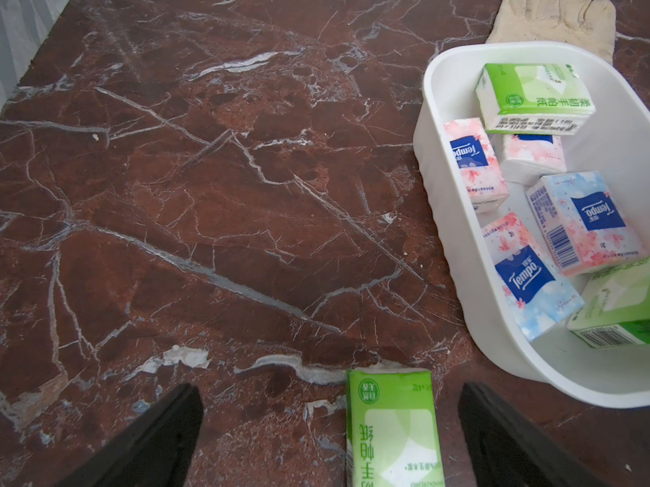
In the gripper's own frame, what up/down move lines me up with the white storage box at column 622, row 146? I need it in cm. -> up by 5.4
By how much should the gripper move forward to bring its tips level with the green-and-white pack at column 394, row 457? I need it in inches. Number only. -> 0.8
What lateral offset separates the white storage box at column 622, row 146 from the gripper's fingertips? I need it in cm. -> right by 23.1
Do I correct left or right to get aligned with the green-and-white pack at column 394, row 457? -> right
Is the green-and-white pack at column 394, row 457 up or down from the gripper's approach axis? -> down
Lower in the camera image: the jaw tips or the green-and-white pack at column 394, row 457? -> the green-and-white pack at column 394, row 457
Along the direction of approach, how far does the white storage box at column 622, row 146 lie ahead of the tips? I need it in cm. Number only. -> 16.2
